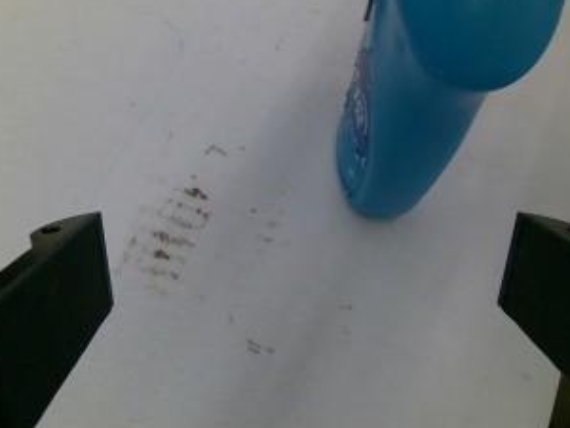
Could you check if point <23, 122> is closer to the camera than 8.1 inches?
Nope

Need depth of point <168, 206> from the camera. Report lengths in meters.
0.266 meters

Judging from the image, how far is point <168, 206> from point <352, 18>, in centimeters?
19.5 centimeters

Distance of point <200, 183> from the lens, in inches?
10.7 inches

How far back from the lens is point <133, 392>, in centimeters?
23.1 centimeters

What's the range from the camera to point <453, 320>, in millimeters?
243 millimeters

